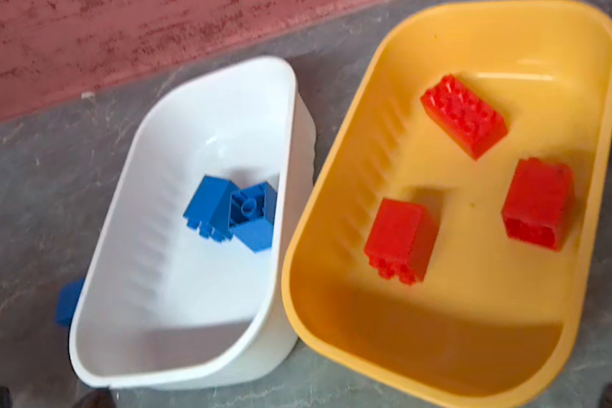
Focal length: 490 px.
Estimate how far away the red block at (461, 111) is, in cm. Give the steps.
Real span ≈ 6.4 cm
Edges: (434, 85), (494, 143)
Span in the image = √((494 - 434)² + (143 - 85)²) = 83 px
Distance = focal length · real span / span in the image = 490 · 6.4 / 83 = 37.8 cm
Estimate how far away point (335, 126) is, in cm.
43.4
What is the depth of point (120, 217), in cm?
39.2
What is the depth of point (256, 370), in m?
0.309
